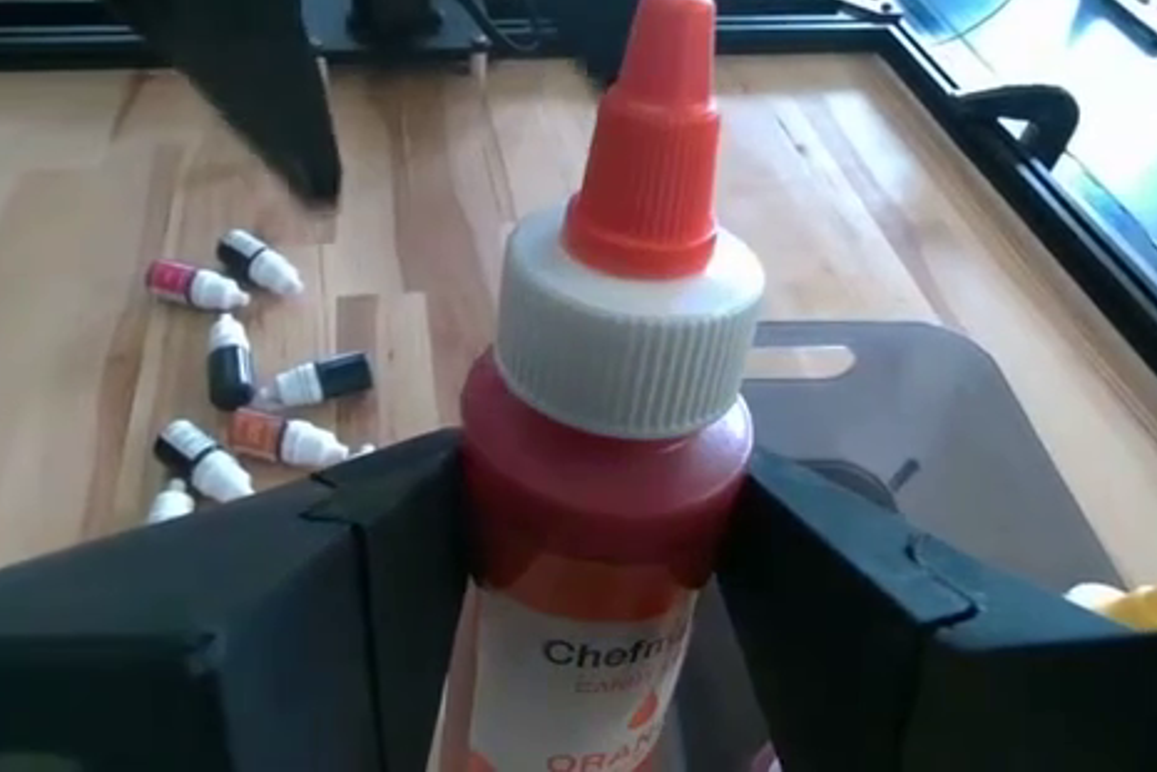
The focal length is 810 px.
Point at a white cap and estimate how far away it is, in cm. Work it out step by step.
Pixel: (620, 349)
Endpoints: (502, 309), (750, 347)
Span in pixels = sqrt((750 - 502)^2 + (347 - 309)^2) = 251 px
Actual span ≈ 2.5 cm
Depth = focal length * actual span / span in pixels = 810 * 2.5 / 251 = 8.1 cm
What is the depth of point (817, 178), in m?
0.50
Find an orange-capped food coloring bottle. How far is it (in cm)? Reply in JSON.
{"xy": [603, 409], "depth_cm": 7.7}
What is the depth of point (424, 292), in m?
0.41
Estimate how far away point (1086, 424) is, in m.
0.38
